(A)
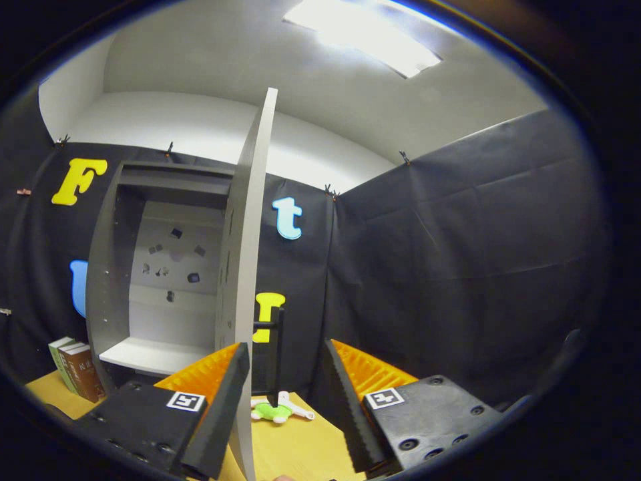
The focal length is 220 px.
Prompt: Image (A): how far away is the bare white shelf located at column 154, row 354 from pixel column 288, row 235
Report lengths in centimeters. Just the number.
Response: 90.4

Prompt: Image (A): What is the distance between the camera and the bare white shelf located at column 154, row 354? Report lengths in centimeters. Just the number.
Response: 42.3

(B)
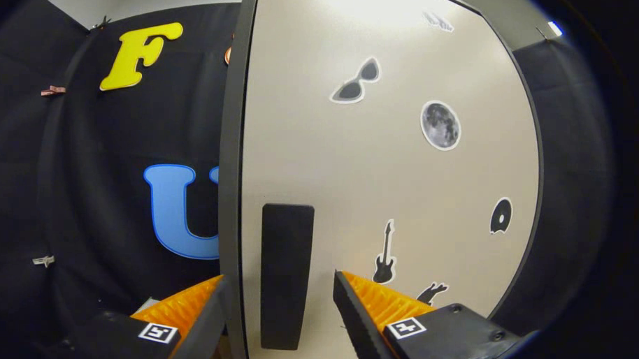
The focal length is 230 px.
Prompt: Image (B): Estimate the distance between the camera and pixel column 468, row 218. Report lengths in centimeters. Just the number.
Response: 15.6

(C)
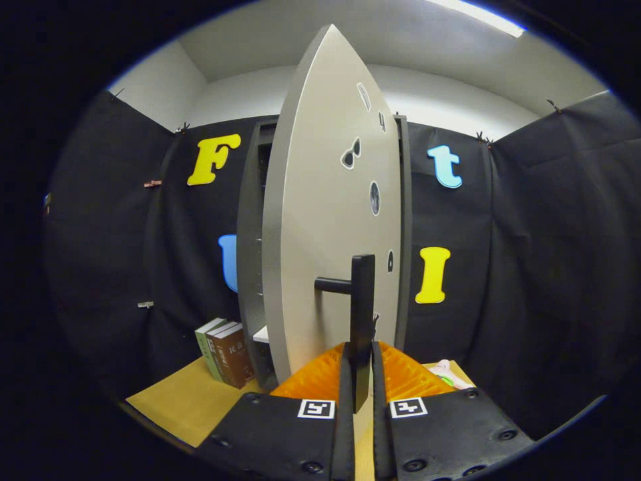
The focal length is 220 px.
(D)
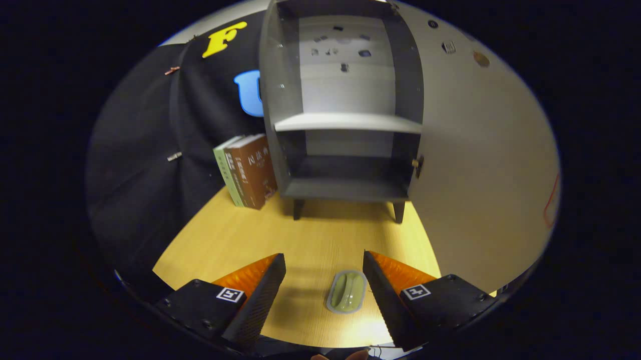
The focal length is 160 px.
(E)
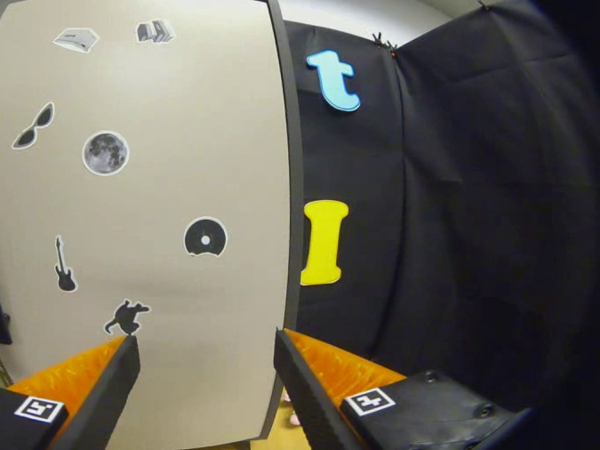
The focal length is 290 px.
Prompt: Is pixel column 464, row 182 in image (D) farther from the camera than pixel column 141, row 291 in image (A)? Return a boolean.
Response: False

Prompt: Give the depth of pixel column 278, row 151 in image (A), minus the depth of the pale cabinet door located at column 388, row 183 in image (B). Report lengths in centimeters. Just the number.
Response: 118.2

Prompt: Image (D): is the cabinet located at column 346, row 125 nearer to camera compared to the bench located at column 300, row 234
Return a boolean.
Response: True

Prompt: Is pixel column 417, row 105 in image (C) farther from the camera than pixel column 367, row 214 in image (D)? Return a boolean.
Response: True

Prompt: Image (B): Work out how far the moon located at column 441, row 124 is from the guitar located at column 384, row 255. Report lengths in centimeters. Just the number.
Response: 11.4

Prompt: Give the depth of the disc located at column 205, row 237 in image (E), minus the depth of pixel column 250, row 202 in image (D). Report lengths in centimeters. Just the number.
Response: -26.9

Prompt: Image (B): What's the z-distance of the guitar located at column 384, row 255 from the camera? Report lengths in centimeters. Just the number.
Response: 14.5

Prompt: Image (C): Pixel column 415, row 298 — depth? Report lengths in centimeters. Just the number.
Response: 89.6

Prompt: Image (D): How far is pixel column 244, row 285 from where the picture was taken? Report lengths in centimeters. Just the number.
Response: 7.6

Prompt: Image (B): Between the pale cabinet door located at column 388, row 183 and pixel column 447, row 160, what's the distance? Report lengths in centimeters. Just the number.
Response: 5.4

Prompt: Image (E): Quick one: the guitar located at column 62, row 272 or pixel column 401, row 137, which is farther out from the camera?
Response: pixel column 401, row 137

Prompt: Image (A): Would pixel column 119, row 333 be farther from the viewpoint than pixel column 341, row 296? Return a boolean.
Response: False

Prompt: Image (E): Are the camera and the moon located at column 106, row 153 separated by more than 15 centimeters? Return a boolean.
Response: True

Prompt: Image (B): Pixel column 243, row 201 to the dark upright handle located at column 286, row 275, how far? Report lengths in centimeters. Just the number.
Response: 6.0

